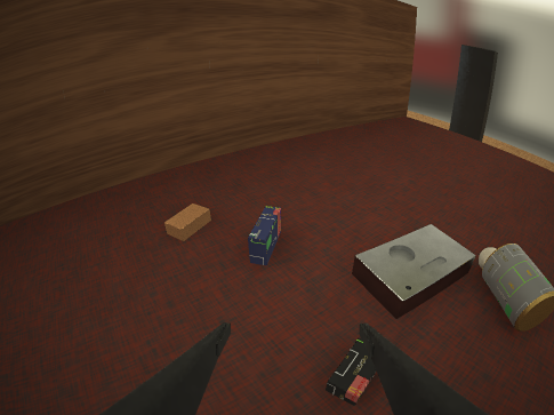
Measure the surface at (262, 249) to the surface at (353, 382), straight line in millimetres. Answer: 223 mm
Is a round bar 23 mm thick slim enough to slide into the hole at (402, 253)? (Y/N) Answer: Y
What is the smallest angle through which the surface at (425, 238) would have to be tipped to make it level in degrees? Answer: 0 degrees
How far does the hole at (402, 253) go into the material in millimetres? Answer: 8 mm
